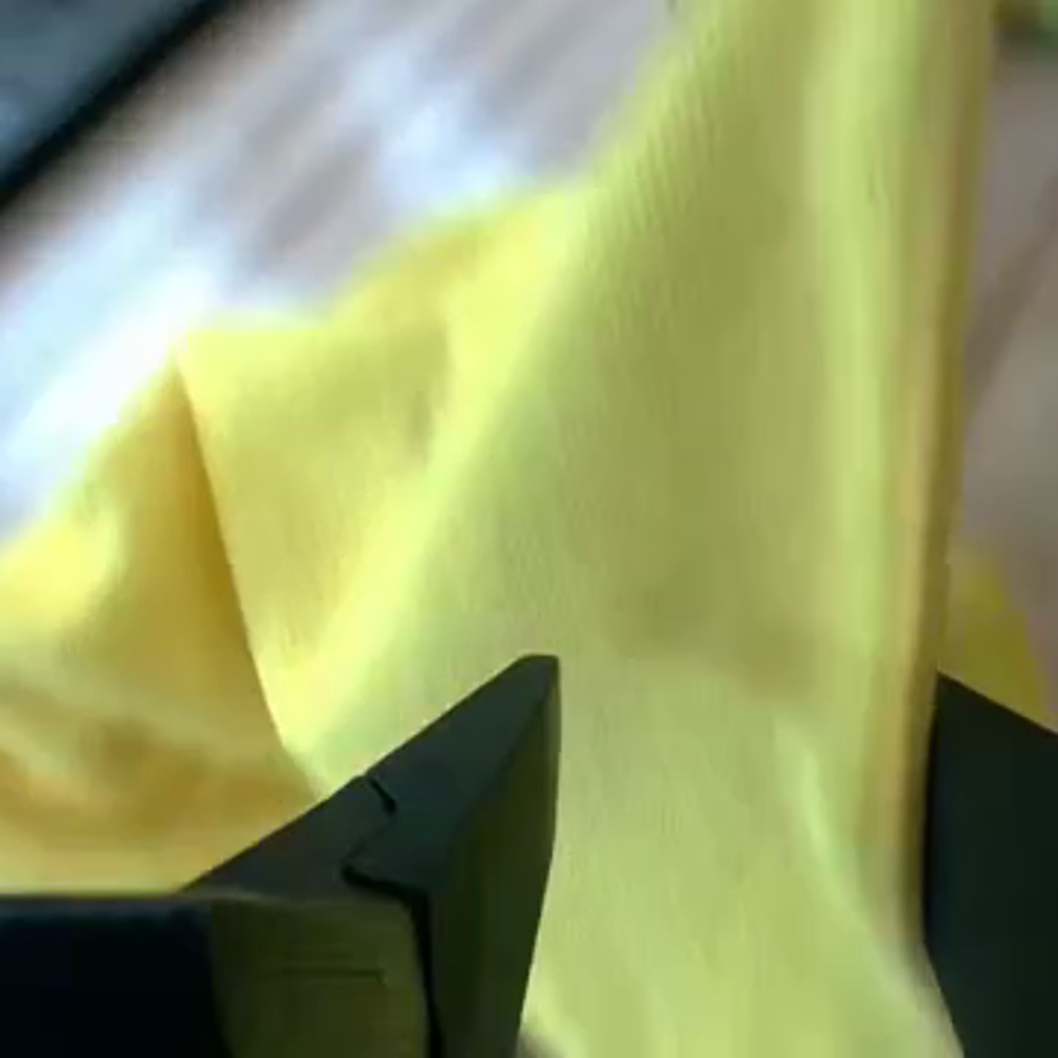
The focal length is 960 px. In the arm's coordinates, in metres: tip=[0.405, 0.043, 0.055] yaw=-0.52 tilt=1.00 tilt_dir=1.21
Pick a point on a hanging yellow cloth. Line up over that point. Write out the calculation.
Hanging yellow cloth: at (695, 589)
Going straight down, the gripper lands at: (795, 873)
Error right in the picture: about -0.007 m
Error up in the picture: about 0.028 m
Picture right, in the arm's axes = (cos(yaw), sin(yaw)) = (cos(-0.52), sin(-0.52)) = (0.868, -0.497)
Picture up, in the arm's axes = (-sin(yaw), cos(yaw)) = (0.497, 0.868)
Move = error right * picture right + error up * picture up = -0.007 * (0.868, -0.497) + 0.028 * (0.497, 0.868) = (0.008, 0.028) m
Goal = tip + move = (0.405, 0.043) + (0.008, 0.028) = (0.413, 0.071) m
Length of the move = sqrt(0.008^2 + 0.028^2) = 0.029 m
Lined up before the move (within 0.02 m)? 0.029 >= 0.02, so no
